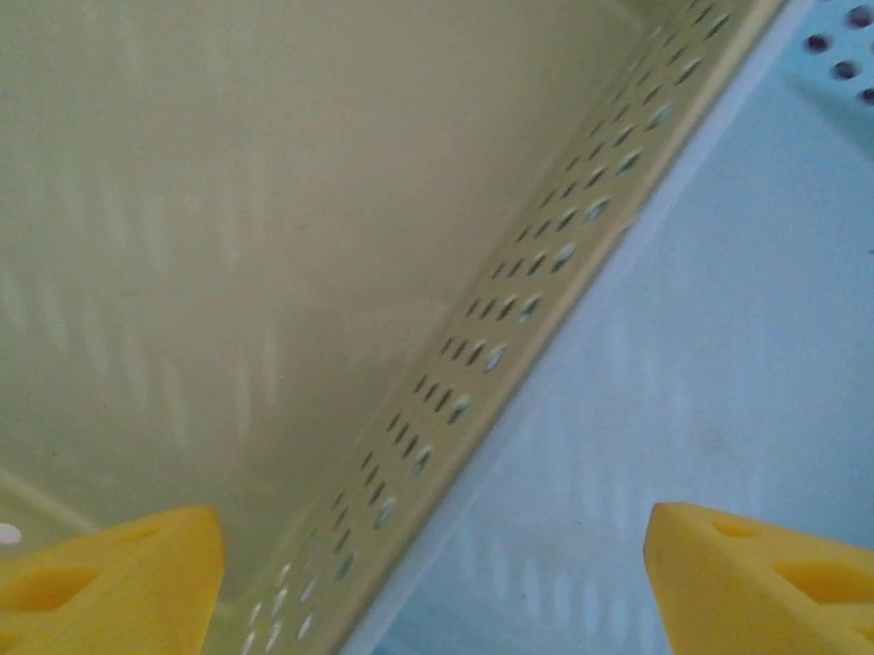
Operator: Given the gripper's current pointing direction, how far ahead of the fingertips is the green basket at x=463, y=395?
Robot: The green basket at x=463, y=395: 44 millimeters.
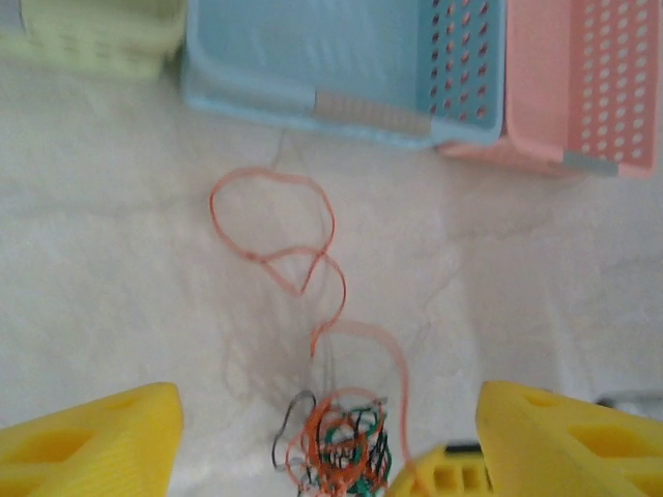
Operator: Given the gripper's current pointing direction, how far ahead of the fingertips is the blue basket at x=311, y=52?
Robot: The blue basket at x=311, y=52: 265 millimeters.
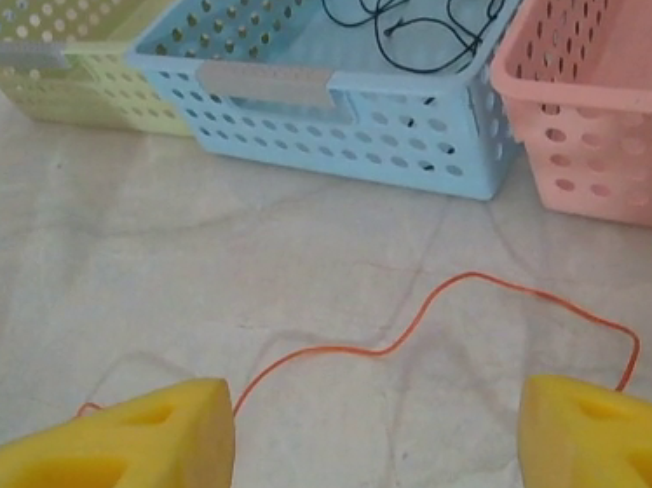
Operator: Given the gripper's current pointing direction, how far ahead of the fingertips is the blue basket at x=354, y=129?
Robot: The blue basket at x=354, y=129: 230 millimeters.
